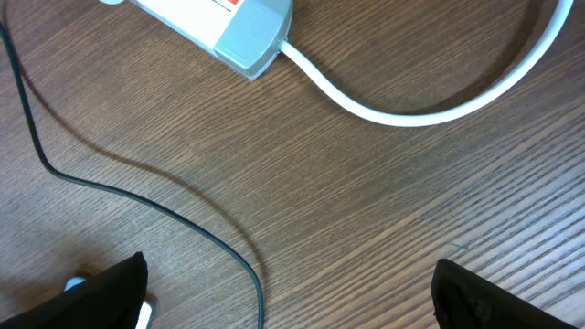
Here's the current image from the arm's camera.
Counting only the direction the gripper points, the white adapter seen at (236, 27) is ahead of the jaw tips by 6 inches.
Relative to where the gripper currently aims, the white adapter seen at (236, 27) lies 1 inch left and 3 inches up.
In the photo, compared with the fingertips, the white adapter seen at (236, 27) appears higher.
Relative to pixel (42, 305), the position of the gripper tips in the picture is higher.
